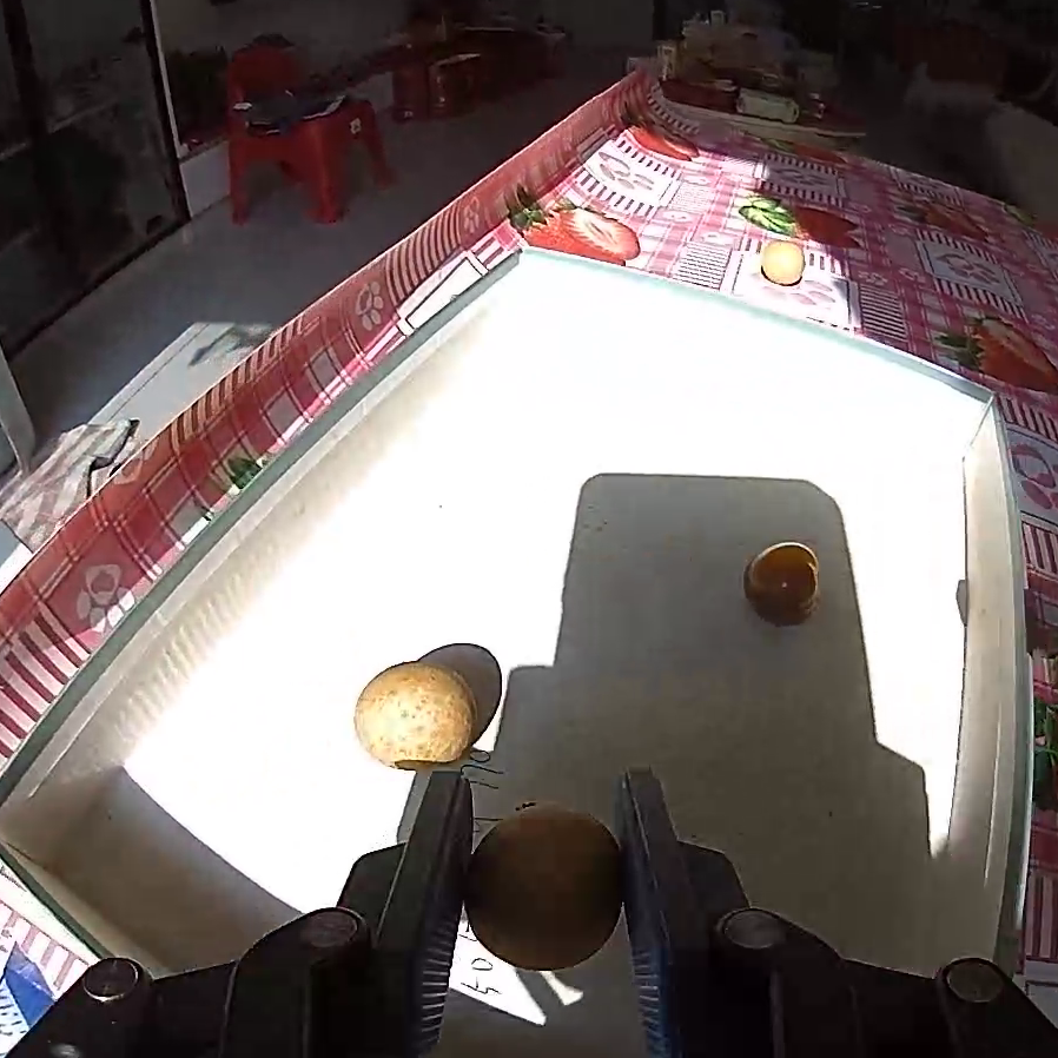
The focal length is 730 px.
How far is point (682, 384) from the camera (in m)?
0.271
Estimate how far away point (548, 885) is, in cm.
10.0
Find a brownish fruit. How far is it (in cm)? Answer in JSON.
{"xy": [781, 577], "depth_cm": 18.8}
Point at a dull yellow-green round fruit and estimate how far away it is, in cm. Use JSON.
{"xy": [546, 870], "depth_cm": 10.0}
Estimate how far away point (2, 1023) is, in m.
0.118
